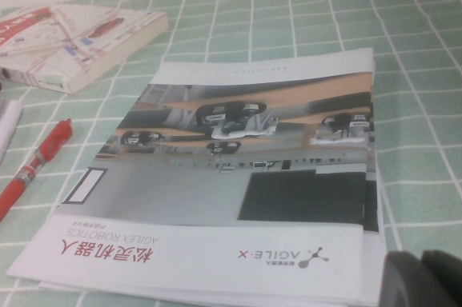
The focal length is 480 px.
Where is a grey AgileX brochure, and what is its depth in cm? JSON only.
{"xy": [239, 183], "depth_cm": 34.1}
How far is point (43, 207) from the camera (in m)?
0.368
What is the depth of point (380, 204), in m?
0.316
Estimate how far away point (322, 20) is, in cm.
55.6
